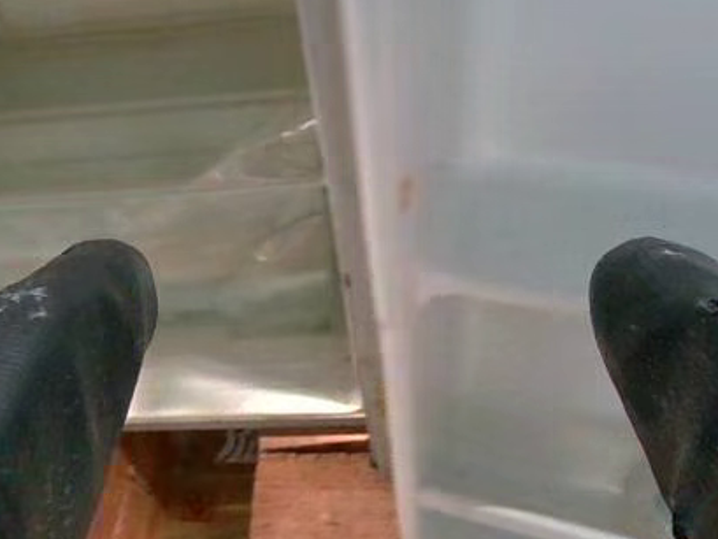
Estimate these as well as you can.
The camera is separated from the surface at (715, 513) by 0.075 m.
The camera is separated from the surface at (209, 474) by 0.915 m.
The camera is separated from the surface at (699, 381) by 0.077 m.
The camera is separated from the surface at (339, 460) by 0.714 m.
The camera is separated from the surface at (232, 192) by 0.567 m.
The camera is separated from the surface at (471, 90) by 0.295 m.
